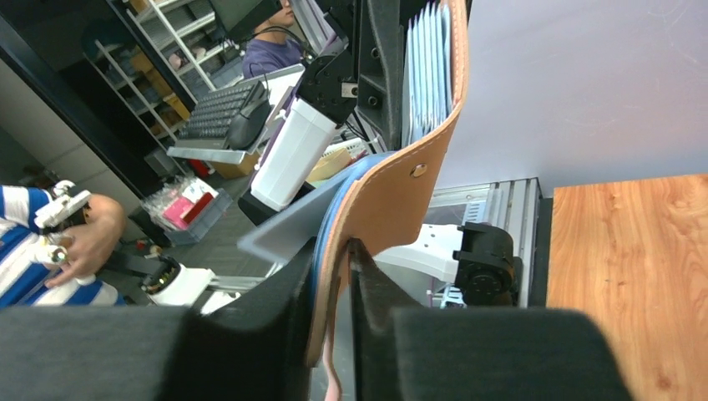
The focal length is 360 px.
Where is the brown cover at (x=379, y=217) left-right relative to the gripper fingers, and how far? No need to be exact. Just about 2 centimetres to the right.
